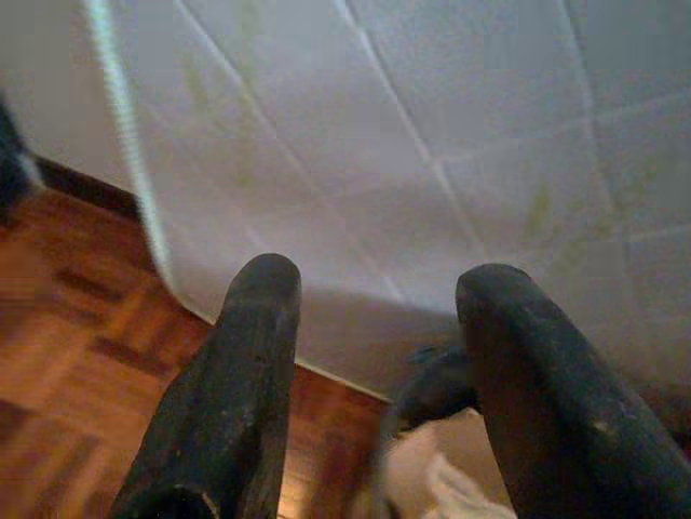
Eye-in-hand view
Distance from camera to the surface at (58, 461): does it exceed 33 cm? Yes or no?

Yes.

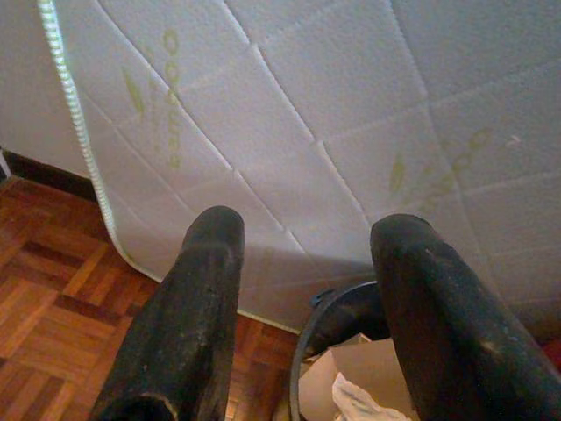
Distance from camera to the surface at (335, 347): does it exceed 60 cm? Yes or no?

No.

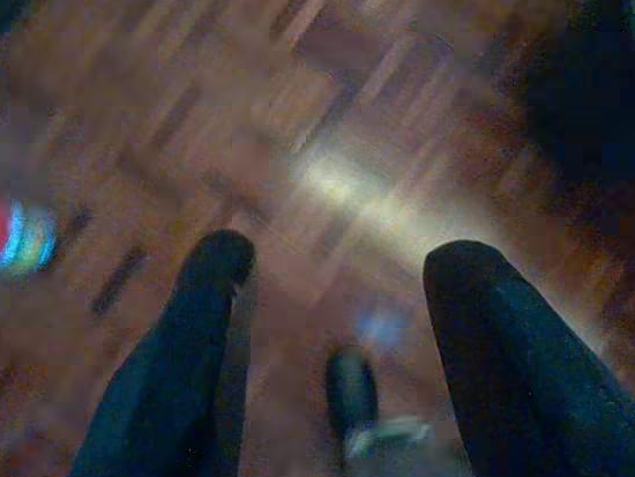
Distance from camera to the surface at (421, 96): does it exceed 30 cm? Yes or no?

Yes.

